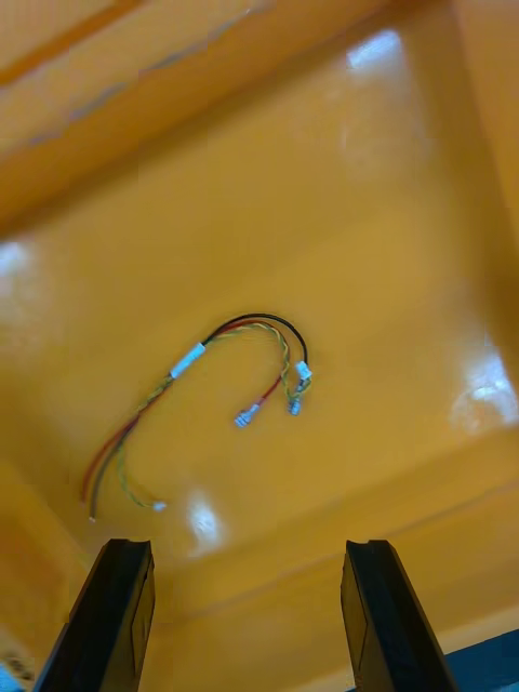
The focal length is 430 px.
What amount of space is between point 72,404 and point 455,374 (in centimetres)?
21.2

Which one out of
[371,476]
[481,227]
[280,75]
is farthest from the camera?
[371,476]

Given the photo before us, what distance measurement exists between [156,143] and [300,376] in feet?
0.443

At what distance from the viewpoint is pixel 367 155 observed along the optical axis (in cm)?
19.7

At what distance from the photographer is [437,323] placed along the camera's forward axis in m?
0.226

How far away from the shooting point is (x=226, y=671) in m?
0.252

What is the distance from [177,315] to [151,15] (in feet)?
0.413

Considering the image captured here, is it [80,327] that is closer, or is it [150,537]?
[80,327]

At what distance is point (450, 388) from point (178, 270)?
162 mm

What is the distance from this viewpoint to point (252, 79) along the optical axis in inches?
7.22

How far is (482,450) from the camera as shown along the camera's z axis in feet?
0.828

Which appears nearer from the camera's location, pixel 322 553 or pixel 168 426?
pixel 168 426

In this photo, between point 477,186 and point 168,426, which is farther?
point 168,426

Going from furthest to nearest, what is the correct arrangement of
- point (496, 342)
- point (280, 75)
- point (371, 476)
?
point (371, 476) > point (496, 342) > point (280, 75)

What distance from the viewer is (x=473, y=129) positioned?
0.195 meters

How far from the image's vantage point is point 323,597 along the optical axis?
0.850ft

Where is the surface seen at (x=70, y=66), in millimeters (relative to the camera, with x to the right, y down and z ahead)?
(-54, -84, 127)

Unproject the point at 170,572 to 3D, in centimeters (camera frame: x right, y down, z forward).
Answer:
(-5.2, 14.7, 27.5)

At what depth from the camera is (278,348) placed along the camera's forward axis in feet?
0.746

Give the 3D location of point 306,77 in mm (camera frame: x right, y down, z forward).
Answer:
(25, -118, 186)

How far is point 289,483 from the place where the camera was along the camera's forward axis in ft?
0.837

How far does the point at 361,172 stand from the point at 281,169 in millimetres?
38

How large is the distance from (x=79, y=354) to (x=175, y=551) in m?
0.141
